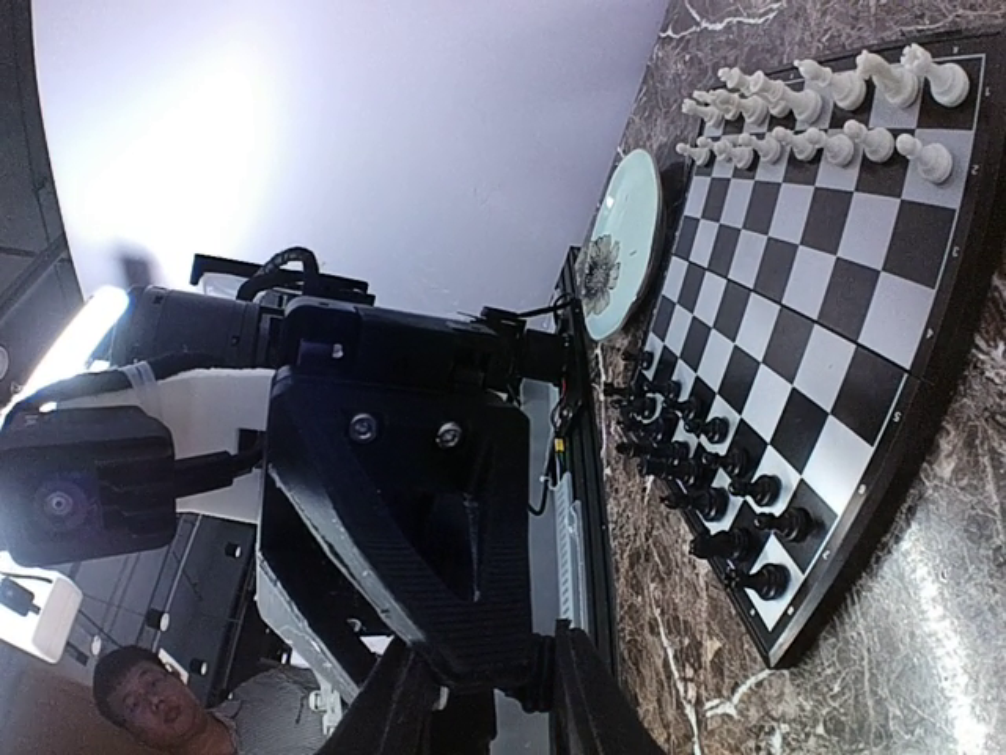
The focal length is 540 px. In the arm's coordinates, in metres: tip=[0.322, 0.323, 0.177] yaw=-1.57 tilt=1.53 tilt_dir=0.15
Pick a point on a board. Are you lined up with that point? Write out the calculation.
Board: at (822, 287)
Spot straight below the gripper: (946, 640)
Error right in the image ≈ 0.048 m (as if seen from straight overhead; perspective puts the point's pixel left of the landing spot)
Error up in the image ≈ 0.154 m
Image right, in the arm's axes = (cos(yaw), sin(yaw)) = (cos(-1.57), sin(-1.57)) = (0.001, -1.000)
Image up, in the arm's axes = (-sin(yaw), cos(yaw)) = (1.000, 0.001)
Move = error right × image right + error up × image up = 0.048 × (0.001, -1.000) + 0.154 × (1.000, 0.001) = (0.154, -0.048) m
New position = tip + move = (0.322, 0.323) + (0.154, -0.048) = (0.476, 0.275) m
Length of the move = √(0.154² + (-0.048)²) = 0.161 m
Lined up (within 0.02 m)? 0.161 ≥ 0.02, so no
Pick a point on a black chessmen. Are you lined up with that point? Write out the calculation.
Black chessmen: at (763, 491)
Spot straight below the gripper: (946, 640)
Error right in the image ≈ -0.041 m
Error up in the image ≈ 0.111 m
Image right, in the arm's axes = (cos(yaw), sin(yaw)) = (cos(-1.57), sin(-1.57)) = (0.001, -1.000)
Image up, in the arm's axes = (-sin(yaw), cos(yaw)) = (1.000, 0.001)
Move = error right × image right + error up × image up = -0.041 × (0.001, -1.000) + 0.111 × (1.000, 0.001) = (0.111, 0.041) m
New position = tip + move = (0.322, 0.323) + (0.111, 0.041) = (0.433, 0.364) m
Length of the move = √(0.111² + 0.041²) = 0.118 m
Lined up (within 0.02 m)? 0.118 ≥ 0.02, so no
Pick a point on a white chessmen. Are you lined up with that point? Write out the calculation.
White chessmen: at (934, 161)
Spot straight below the gripper: (946, 640)
Error right in the image ≈ 0.121 m (as if seen from straight overhead; perspective puts the point's pixel left of the landing spot)
Error up in the image ≈ 0.112 m
Image right, in the arm's axes = (cos(yaw), sin(yaw)) = (cos(-1.57), sin(-1.57)) = (0.001, -1.000)
Image up, in the arm's axes = (-sin(yaw), cos(yaw)) = (1.000, 0.001)
Move = error right × image right + error up × image up = 0.121 × (0.001, -1.000) + 0.112 × (1.000, 0.001) = (0.112, -0.121) m
New position = tip + move = (0.322, 0.323) + (0.112, -0.121) = (0.434, 0.202) m
Length of the move = √(0.112² + (-0.121)²) = 0.165 m
Lined up (within 0.02 m)? 0.165 ≥ 0.02, so no
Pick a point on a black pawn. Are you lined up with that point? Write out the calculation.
Black pawn: at (794, 522)
Spot straight below the gripper: (946, 640)
Error right in the image ≈ -0.034 m
Error up in the image ≈ 0.084 m
Image right, in the arm's axes = (cos(yaw), sin(yaw)) = (cos(-1.57), sin(-1.57)) = (0.001, -1.000)
Image up, in the arm's axes = (-sin(yaw), cos(yaw)) = (1.000, 0.001)
Move = error right × image right + error up × image up = -0.034 × (0.001, -1.000) + 0.084 × (1.000, 0.001) = (0.084, 0.034) m
New position = tip + move = (0.322, 0.323) + (0.084, 0.034) = (0.406, 0.357) m
Length of the move = √(0.084² + 0.034²) = 0.091 m
Lined up (within 0.02 m)? 0.091 ≥ 0.02, so no
